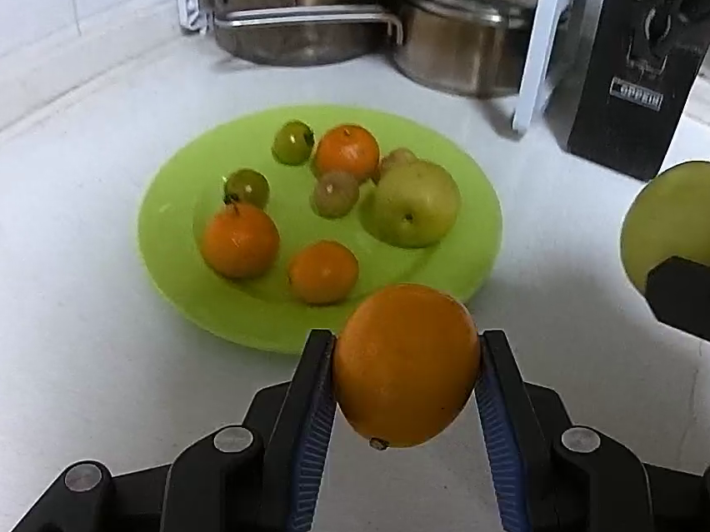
If I add a logo on one half, which half makes it overlap the green fruit at (696, 224), left or right?
Answer:
right
In standard pixel coordinates, does the green fruit at (696, 224) have a larger x-coordinate than the green apple?
Answer:
yes
If you cropped inward from the right edge of this photo, which would be cut off first, the green apple or the black knife block at (650, 49)?
Answer:
the black knife block
Assuming the black knife block at (650, 49) and the green fruit at (696, 224) were identical in real size, which would cover more pixels, the black knife block at (650, 49) or the green fruit at (696, 224)?
Answer:
the green fruit
In a left-right mirrored copy of this photo, which side shows the green plate at (479, 249), left or right?
Answer:
left
Moving the black knife block at (650, 49) the greatest distance sideways to touch a side border, which border, right or left, would it touch?
Answer:
left
